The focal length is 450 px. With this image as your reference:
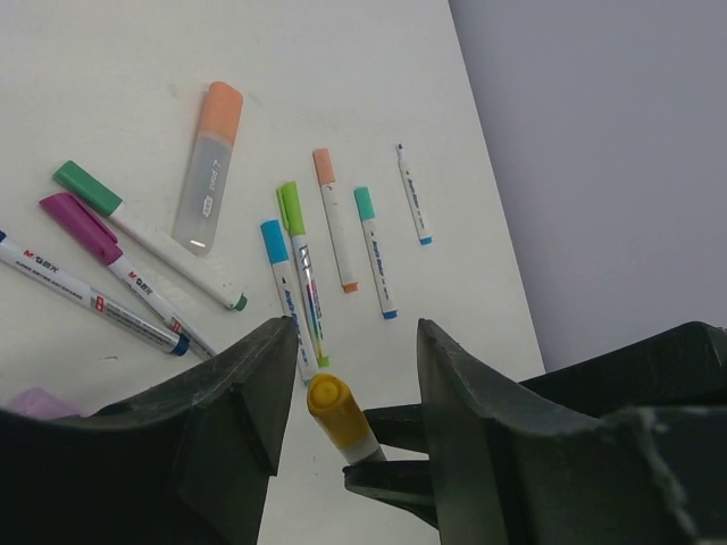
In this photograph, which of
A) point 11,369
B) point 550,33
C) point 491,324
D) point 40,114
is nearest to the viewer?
point 11,369

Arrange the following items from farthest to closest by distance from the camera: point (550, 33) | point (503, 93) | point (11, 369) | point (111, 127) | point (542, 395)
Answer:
point (503, 93) > point (550, 33) > point (111, 127) > point (11, 369) > point (542, 395)

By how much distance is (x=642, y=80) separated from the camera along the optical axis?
587mm

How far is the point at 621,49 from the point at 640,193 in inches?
7.73

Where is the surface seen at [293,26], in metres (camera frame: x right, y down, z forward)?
(-0.065, -0.218, 0.384)

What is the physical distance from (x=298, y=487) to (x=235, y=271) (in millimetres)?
151

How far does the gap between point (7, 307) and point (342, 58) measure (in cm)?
35.5

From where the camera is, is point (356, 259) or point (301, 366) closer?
point (301, 366)

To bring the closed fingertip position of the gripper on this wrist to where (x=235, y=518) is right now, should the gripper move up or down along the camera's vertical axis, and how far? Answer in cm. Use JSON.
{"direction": "down", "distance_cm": 3.2}

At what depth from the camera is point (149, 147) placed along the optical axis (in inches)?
10.28

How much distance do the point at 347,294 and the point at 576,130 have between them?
0.484 metres

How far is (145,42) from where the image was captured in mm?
272

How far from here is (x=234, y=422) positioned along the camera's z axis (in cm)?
8.7

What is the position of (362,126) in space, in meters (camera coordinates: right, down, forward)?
(-0.005, -0.147, 0.435)

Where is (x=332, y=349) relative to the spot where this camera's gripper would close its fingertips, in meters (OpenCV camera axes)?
(-0.024, 0.040, 0.197)

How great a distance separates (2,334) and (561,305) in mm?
700

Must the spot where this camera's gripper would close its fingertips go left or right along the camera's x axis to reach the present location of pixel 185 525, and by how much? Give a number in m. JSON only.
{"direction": "left", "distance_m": 0.025}

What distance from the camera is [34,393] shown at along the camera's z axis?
18.9 cm

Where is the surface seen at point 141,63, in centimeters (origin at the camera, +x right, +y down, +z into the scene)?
(-13.8, -13.0, 26.7)

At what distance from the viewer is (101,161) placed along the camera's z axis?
23.9 centimetres

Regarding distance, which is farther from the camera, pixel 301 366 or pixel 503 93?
pixel 503 93

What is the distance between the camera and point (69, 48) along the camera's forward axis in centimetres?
23.6

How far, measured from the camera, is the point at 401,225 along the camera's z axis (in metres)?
0.455

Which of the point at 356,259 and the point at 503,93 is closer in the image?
the point at 356,259

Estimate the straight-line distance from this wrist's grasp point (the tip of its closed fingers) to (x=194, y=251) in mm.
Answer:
155

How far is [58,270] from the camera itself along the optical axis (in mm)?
206

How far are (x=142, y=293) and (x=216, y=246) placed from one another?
6.1 centimetres
